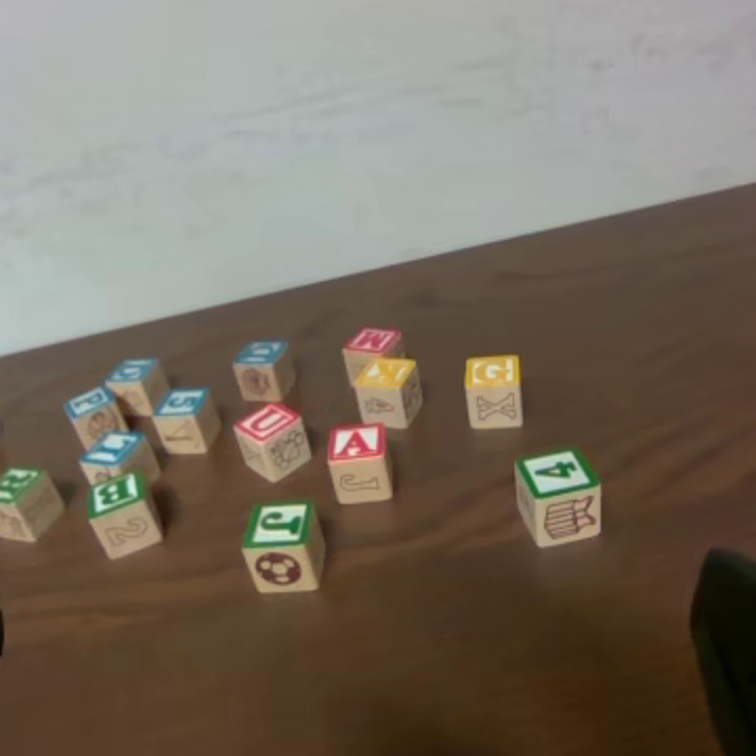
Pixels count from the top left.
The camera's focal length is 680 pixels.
Suppose the picture is shown in a mirror. Does the block at 557,479 then appear on the right?
(a) yes (b) no
(b) no
Taking x as the pixel column, increasing rightward, which object would argmin over x return: the block at 557,479 or the cube at 122,515?
(a) the cube (b) the block
(a) the cube
Should a centred tool travel towards or away from the left side of the frame to grab the cube at 122,515?
(a) away from (b) towards
(b) towards
